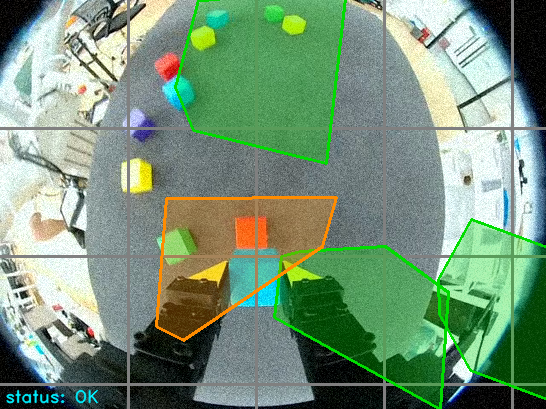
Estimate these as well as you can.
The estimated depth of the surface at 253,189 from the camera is 8 in.
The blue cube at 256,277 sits 4 in from the camera.
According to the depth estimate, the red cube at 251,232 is 7 in from the camera.
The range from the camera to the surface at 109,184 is 8 in.
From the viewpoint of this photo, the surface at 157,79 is 8 in away.
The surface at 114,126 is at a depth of 8 in.
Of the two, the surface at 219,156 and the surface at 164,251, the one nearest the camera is the surface at 164,251.
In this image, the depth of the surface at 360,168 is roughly 9 in.
